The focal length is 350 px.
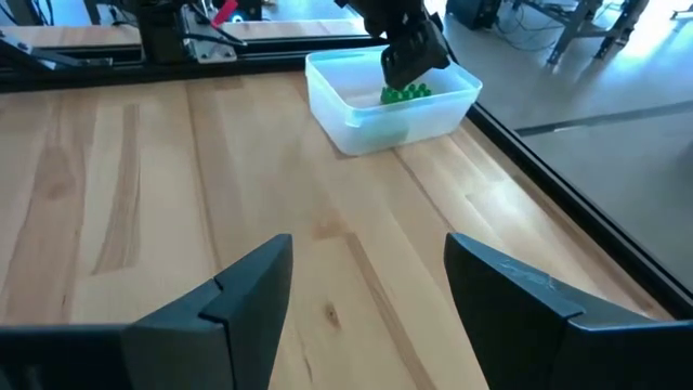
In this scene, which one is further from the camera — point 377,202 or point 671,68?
point 671,68

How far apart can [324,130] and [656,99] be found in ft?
10.23

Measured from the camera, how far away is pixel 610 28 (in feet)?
9.01

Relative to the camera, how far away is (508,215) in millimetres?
356

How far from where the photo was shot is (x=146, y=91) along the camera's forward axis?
428 mm

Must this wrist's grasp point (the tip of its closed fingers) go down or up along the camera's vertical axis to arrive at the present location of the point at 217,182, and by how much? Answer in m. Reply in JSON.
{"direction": "up", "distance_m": 0.028}

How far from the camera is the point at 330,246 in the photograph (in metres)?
0.30

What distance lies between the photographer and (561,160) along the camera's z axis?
1856 millimetres

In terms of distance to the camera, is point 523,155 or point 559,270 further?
point 523,155

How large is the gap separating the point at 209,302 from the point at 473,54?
3006 millimetres

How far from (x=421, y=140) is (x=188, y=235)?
0.28 meters

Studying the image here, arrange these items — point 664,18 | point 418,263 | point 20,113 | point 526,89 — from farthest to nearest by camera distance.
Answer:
point 664,18, point 526,89, point 20,113, point 418,263

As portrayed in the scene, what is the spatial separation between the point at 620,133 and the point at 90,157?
263.4cm

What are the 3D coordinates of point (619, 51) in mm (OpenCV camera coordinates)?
(2436, -1238, 3071)

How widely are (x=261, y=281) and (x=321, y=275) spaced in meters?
0.21

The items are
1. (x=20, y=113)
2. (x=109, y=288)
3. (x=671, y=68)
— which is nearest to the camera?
(x=109, y=288)

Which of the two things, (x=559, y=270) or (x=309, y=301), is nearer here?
(x=309, y=301)

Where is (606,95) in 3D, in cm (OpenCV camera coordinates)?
(184.9, -67.5, 244.8)

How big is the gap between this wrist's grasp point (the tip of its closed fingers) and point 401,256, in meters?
0.20

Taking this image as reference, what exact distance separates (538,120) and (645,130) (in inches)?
28.01

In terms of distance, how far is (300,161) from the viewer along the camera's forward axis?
373 millimetres

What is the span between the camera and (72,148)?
0.35m

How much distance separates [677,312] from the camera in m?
0.29

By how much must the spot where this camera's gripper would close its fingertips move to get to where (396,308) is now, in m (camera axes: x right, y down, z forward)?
(0.030, 0.071, 0.161)

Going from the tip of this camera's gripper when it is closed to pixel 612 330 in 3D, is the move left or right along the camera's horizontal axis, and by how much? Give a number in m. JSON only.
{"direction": "right", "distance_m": 0.029}

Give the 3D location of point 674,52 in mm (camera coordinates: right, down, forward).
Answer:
(3016, -1271, 3188)

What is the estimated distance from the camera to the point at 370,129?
363 millimetres
